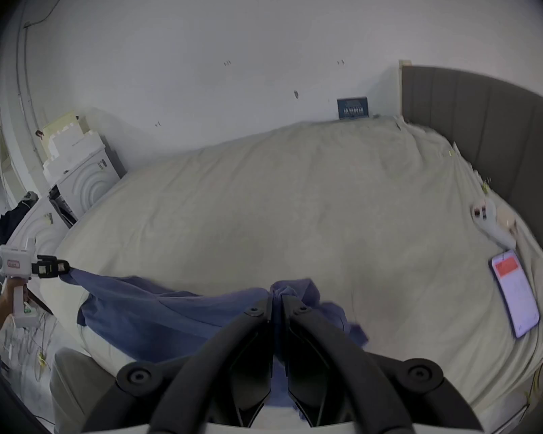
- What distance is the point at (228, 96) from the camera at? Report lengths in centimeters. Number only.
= 98.3
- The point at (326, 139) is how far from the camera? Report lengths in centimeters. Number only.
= 69.6
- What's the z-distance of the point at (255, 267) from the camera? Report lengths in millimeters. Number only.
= 345
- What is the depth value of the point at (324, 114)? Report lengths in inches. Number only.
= 38.6
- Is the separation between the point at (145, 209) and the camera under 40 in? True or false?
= True.
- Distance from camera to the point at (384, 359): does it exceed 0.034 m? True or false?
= True.
